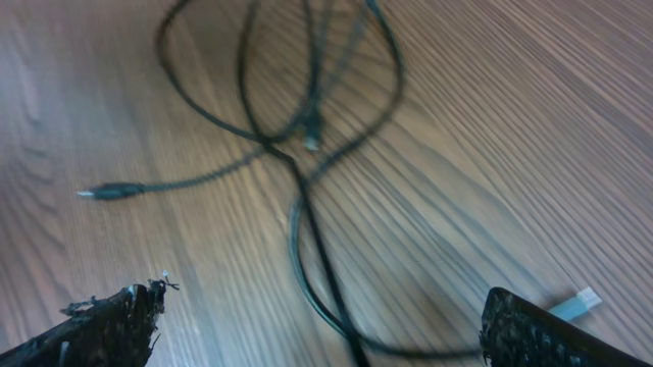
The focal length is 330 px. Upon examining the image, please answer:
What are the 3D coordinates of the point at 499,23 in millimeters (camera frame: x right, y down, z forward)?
(128, -115, 239)

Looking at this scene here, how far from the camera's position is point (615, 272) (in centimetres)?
17.3

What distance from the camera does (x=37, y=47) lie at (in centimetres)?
35.0

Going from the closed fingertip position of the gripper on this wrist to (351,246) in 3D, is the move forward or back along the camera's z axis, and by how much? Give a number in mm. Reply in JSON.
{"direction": "forward", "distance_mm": 112}

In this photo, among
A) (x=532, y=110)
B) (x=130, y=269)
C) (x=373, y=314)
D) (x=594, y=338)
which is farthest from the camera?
(x=130, y=269)

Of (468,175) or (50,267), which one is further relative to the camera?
(50,267)

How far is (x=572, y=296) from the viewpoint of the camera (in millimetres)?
173

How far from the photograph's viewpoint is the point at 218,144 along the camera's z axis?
0.836ft

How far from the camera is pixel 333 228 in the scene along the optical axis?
0.213 meters

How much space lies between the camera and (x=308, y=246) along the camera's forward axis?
213mm

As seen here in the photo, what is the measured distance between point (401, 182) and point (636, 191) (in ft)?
0.422

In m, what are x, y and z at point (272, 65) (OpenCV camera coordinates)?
(-0.041, -0.095, 0.270)

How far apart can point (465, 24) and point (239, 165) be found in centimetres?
19.8

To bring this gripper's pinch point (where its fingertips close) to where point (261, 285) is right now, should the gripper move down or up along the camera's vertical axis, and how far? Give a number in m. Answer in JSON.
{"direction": "down", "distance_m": 0.032}

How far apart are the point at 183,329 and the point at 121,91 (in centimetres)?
21.9

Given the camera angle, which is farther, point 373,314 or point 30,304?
point 30,304

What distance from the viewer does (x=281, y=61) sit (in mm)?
269

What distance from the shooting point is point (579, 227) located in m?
0.183

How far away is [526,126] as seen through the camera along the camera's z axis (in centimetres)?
20.9

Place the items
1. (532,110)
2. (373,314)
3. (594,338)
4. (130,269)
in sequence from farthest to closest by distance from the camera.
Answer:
(130,269)
(532,110)
(373,314)
(594,338)

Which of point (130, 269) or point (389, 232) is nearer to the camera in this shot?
point (389, 232)

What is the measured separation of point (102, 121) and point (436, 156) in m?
0.282

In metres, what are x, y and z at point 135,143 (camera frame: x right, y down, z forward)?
(-0.157, -0.032, 0.274)

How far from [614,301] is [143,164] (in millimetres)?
319

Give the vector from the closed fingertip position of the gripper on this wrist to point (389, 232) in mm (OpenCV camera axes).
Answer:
(41, -3, 110)

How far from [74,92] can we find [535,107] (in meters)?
0.389

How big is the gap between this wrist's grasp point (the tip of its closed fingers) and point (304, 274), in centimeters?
11.5
